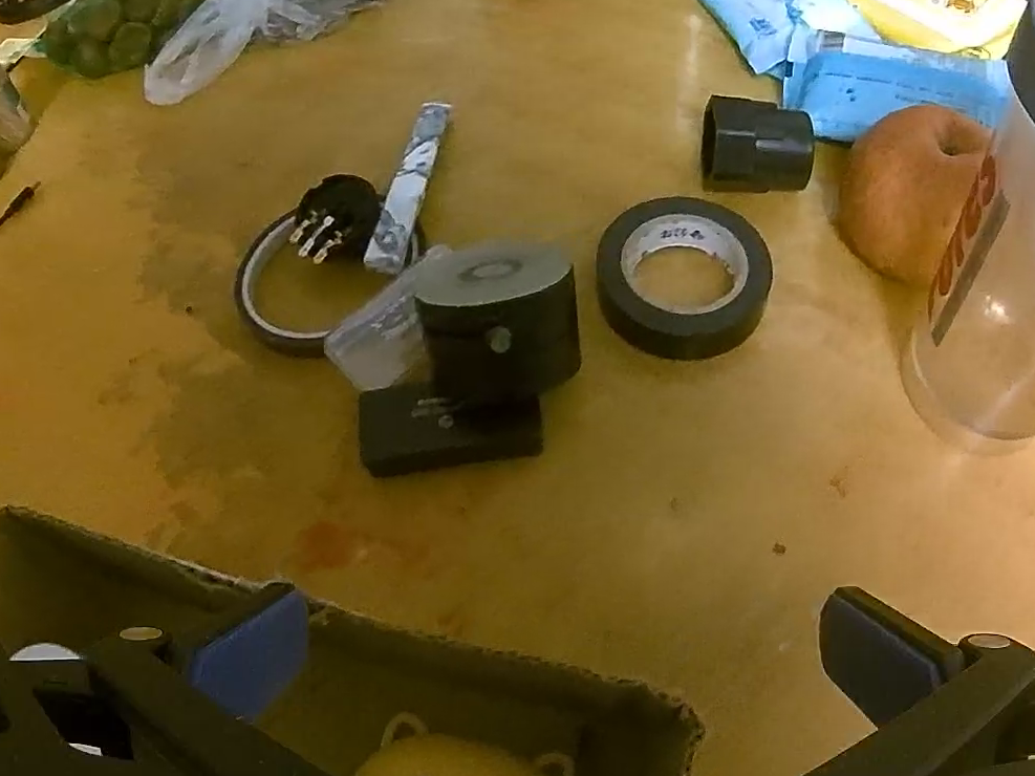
Is the width of the black tape roll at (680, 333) under 30 mm?
[1] Yes
[2] No
-> 2
Give the horizontal direction the black tape roll has to move in to be centred in the image.
[1] right
[2] left
-> 2
